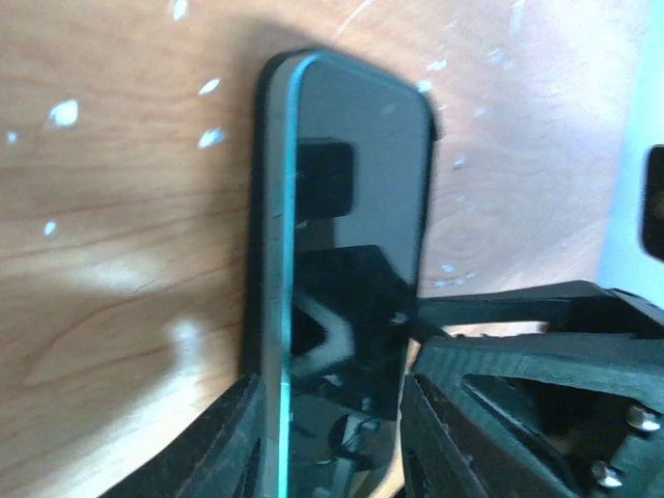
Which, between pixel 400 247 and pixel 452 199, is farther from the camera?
pixel 452 199

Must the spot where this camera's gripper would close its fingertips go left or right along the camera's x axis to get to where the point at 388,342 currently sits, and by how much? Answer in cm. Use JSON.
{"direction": "right", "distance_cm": 2.0}

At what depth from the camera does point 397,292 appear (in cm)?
14.2

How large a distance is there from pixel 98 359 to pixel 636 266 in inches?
26.88

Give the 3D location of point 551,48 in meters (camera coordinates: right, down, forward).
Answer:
(0.145, -0.131, 0.260)

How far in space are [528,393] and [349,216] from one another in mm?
93

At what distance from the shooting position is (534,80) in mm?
249

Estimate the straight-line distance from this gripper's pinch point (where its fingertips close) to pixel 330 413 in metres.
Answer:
0.035

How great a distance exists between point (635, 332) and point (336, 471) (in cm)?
11.5

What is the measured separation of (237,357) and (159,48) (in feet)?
0.259

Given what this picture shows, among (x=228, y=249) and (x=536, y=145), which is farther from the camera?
(x=536, y=145)

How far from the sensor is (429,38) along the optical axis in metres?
0.155

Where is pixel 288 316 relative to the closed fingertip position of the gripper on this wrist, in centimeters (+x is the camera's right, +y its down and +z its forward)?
(-1.2, -1.8, 1.0)

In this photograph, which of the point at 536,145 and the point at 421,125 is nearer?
the point at 421,125

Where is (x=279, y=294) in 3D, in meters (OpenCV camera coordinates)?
(-0.012, 0.011, 0.103)

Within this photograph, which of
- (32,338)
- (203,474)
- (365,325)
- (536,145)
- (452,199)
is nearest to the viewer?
(203,474)

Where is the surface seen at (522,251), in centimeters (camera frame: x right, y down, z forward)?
(14.0, 0.1, 29.3)

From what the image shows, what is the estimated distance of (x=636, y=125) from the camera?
0.543m

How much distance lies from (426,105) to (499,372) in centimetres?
8.8

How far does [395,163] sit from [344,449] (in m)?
0.096

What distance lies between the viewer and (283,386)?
0.108 meters

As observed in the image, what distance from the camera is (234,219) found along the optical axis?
0.105 m

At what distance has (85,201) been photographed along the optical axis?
7.9cm

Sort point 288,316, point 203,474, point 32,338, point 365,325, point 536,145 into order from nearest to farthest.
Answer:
point 203,474 < point 32,338 < point 288,316 < point 365,325 < point 536,145

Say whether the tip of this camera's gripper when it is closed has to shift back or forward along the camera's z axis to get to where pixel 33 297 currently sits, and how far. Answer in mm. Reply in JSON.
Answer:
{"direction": "back", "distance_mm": 20}

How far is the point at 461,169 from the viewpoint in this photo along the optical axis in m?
0.196

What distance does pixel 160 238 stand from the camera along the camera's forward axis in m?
0.091
